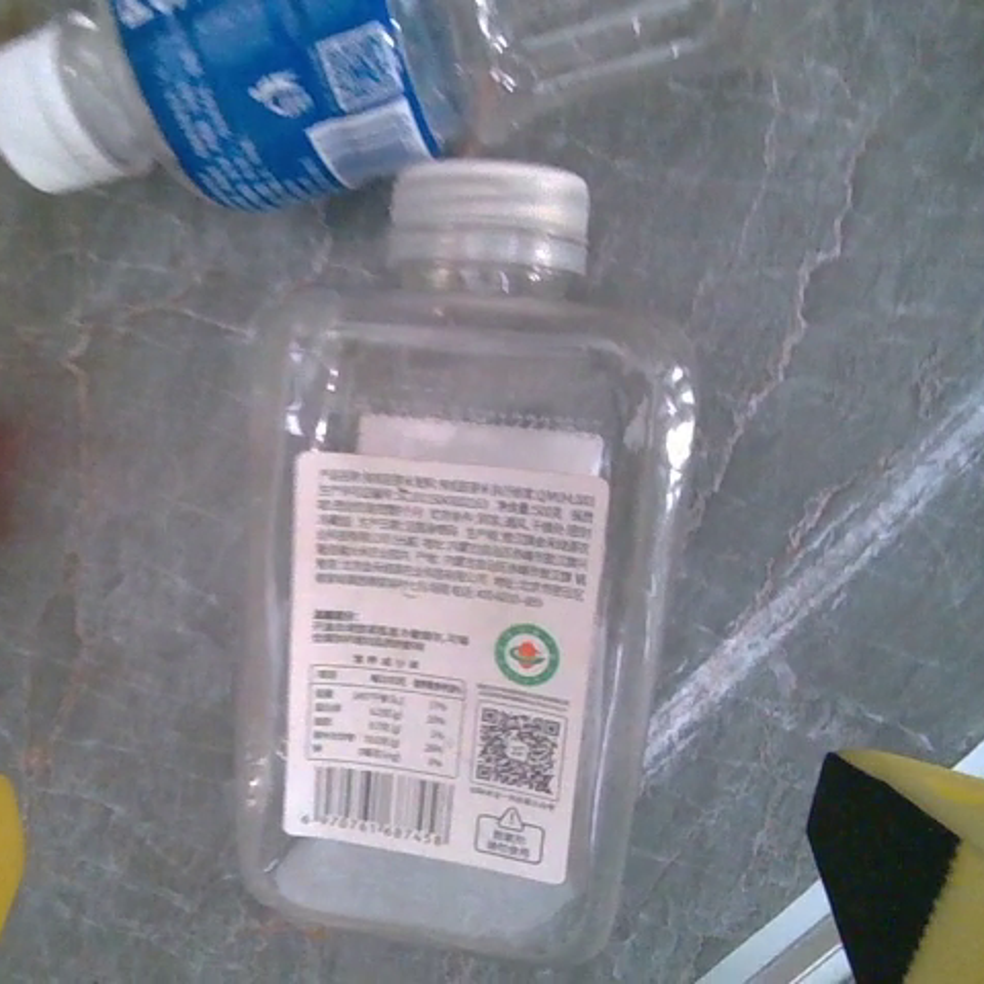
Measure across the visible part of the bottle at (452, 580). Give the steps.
Actual span ≈ 16.5 cm
Edges: (410, 939), (501, 163)
Span in pixels = √((501 − 410)² + (939 − 163)²) = 781 px
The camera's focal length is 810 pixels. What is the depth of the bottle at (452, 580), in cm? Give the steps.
Distance from the camera = focal length × actual span / span in pixels = 810 × 16.5 / 781 = 17.1 cm
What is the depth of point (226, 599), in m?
0.23
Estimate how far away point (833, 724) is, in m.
0.20
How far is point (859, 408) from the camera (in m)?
0.18
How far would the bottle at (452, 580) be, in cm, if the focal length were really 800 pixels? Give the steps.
Distance from the camera = focal length × actual span / span in pixels = 800 × 16.5 / 781 = 16.9 cm
